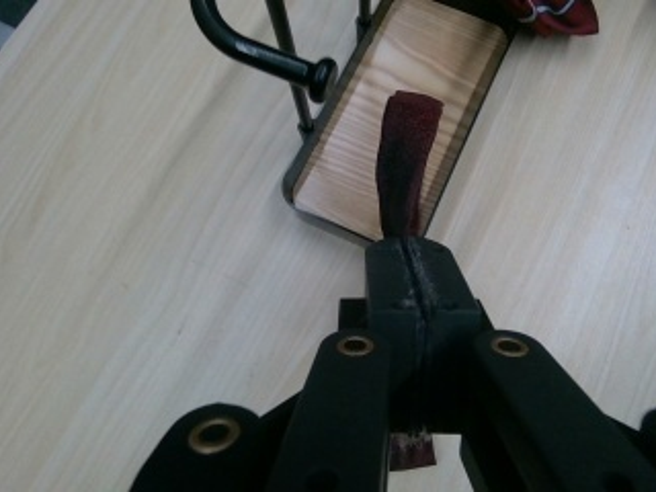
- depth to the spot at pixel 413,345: 82 mm
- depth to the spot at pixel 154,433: 296 mm
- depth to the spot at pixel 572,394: 60 mm
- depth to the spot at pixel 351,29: 350 mm
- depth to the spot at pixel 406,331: 82 mm
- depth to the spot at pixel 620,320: 275 mm
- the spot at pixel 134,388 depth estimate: 304 mm
